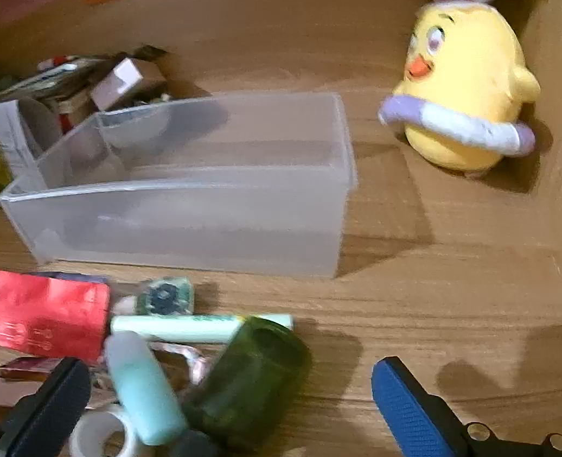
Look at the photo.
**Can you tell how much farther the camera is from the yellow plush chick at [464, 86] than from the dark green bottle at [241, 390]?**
Roughly 11.3 centimeters.

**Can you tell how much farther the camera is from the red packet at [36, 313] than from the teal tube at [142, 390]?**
Roughly 4.6 centimeters.

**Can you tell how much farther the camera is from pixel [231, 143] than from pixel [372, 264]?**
Roughly 10.1 centimeters.

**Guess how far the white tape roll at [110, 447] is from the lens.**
12.9 centimeters, roughly.

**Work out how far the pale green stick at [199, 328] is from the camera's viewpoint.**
It's roughly 17.9 centimeters from the lens.

